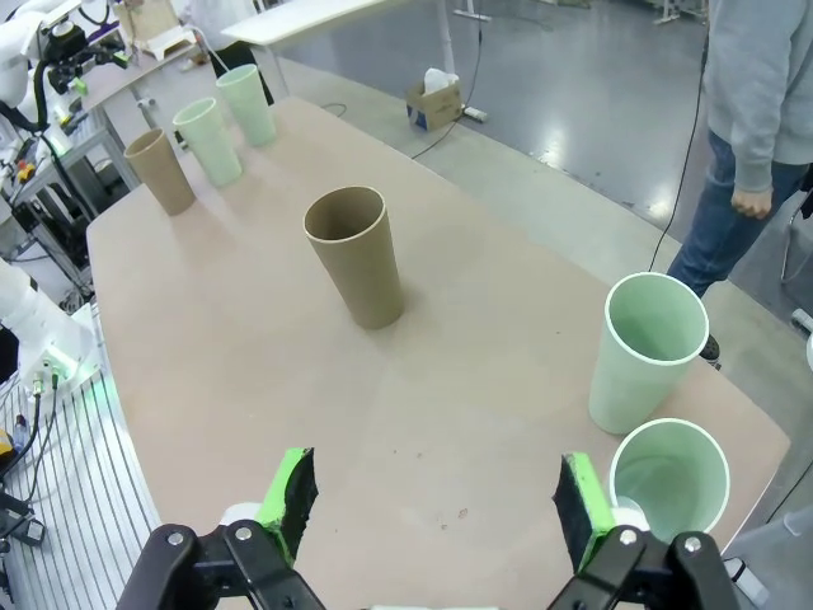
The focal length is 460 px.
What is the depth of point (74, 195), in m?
1.86
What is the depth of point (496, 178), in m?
2.07
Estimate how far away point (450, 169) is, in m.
2.17
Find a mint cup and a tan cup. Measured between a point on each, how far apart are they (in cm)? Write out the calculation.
Mint cup: pixel (238, 85), depth ≈ 76.5 cm
Tan cup: pixel (348, 221), depth ≈ 49.9 cm
Offset in the image plane ≈ 43.3 cm
Depth offset = 76.5 - 49.9 = 26.6 cm
Straight-line distance = √(offset in the image plane² + depth offset²) = √(43.3² + 26.6²) = 50.8 cm
